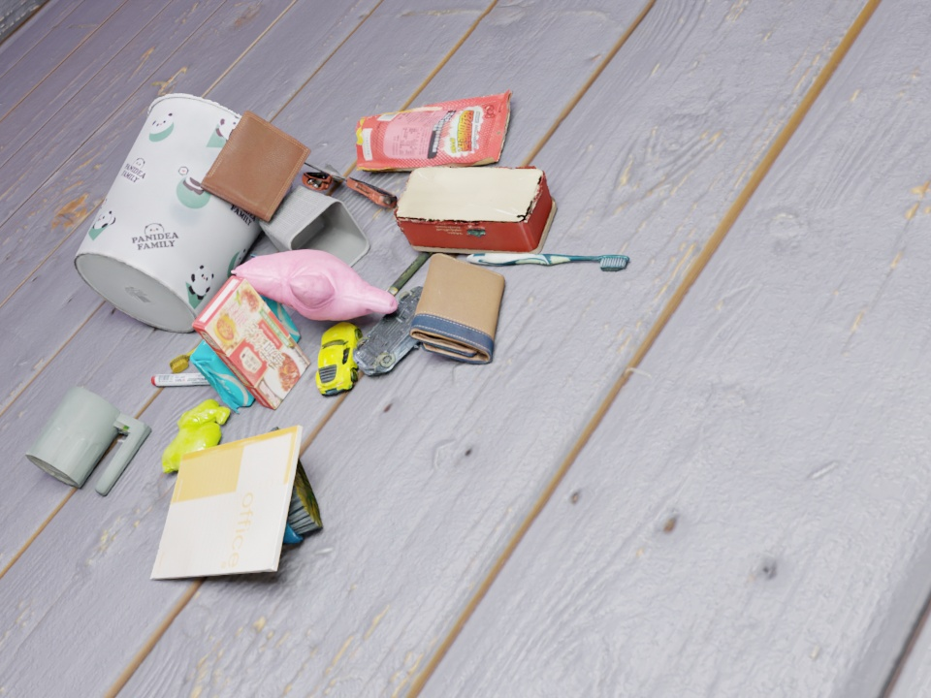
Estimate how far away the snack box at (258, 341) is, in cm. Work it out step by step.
Edge pixels: (214, 296), (294, 386)
Real size ≈ 13.6 cm
Size in the image = √((294 - 214)² + (386 - 296)²) = 120 px
Focal length ≈ 890 px
Depth = focal length · real size / size in the image = 890 · 13.6 / 120 = 100.9 cm
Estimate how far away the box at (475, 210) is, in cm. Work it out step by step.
Edge pixels: (394, 210), (555, 210)
Real size ≈ 18.5 cm
Size in the image = 555 - 394 = 161 px
Depth = focal length · real size / size in the image = 890 · 18.5 / 161 = 102.3 cm
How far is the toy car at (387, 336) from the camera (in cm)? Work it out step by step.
Edge pixels: (421, 287), (354, 360)
Real size ≈ 11.1 cm
Size in the image = √((421 - 354)² + (360 - 287)²) = 99 px
Depth = focal length · real size / size in the image = 890 · 11.1 / 99 = 99.8 cm
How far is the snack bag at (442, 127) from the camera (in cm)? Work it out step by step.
Edge pixels: (356, 151), (507, 126)
Real size ≈ 20.6 cm
Size in the image = √((507 - 356)² + (151 - 126)²) = 153 px
Depth = focal length · real size / size in the image = 890 · 20.6 / 153 = 119.8 cm
